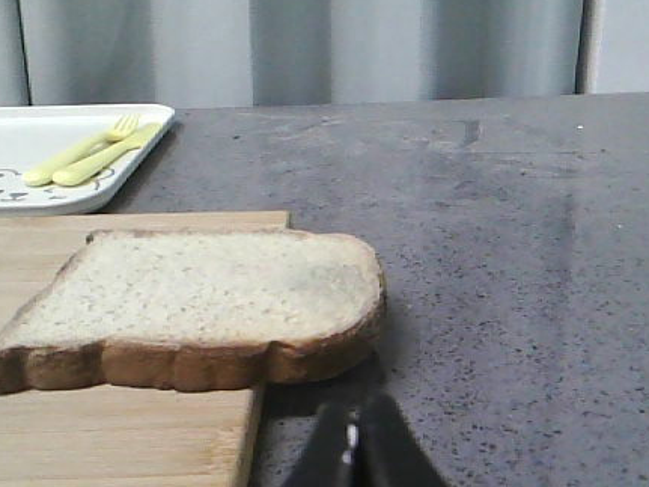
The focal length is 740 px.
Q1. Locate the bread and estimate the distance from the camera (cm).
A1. (198, 303), 28.6 cm

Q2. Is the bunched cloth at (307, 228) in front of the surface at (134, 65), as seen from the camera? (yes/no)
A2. I can't see the bunched cloth here.

